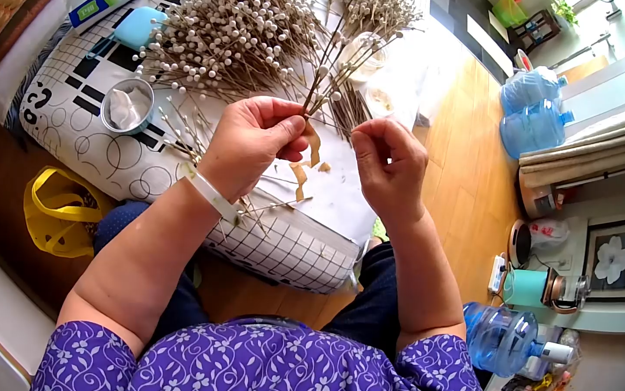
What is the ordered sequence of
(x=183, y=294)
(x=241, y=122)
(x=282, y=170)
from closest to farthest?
(x=241, y=122) < (x=183, y=294) < (x=282, y=170)

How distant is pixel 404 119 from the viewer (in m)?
0.47

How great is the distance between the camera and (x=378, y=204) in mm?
258

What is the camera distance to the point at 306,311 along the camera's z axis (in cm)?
78.8

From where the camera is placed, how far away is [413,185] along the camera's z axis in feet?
0.80

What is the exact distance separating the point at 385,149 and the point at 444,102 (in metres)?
1.02

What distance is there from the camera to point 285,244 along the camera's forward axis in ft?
1.21

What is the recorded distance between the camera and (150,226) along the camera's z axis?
20.6 cm

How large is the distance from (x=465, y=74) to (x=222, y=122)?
142.5 cm

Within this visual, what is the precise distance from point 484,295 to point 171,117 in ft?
4.45

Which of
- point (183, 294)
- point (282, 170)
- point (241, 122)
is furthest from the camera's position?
point (282, 170)

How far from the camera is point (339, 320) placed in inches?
17.15

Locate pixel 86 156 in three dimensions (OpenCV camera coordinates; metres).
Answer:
(-0.332, -0.055, 0.286)

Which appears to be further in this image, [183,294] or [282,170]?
[282,170]

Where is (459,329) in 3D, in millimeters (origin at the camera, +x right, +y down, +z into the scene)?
(209, 186, 296)

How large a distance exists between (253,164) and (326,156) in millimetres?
201

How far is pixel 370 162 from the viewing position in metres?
0.25

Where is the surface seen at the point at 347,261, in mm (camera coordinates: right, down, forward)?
(55, 102, 405)

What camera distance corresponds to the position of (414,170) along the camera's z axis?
236 millimetres

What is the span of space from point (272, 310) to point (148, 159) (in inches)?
23.94

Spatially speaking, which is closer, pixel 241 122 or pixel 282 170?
pixel 241 122

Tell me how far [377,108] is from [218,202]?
0.34 meters
